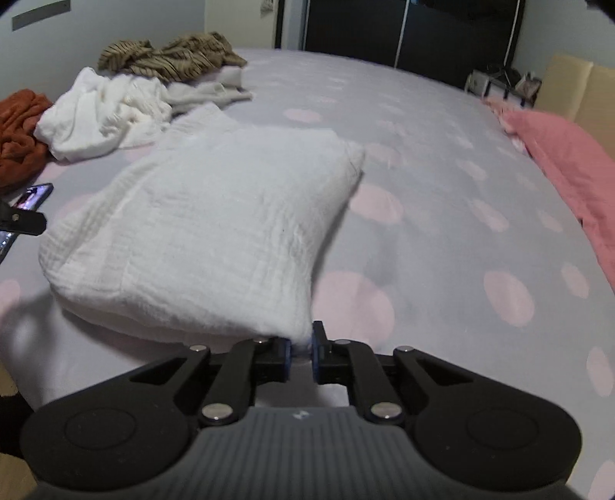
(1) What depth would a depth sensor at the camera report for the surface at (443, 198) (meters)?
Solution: 0.346 m
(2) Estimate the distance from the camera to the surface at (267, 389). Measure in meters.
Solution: 0.172 m
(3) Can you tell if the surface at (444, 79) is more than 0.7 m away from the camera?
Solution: yes
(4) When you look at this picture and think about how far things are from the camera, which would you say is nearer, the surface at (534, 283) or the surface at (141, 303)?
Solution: the surface at (141, 303)
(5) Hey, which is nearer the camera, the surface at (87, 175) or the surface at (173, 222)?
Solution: the surface at (173, 222)
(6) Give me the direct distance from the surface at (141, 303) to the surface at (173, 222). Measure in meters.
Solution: 0.045 m
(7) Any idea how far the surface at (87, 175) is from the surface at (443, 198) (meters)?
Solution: 0.495 m
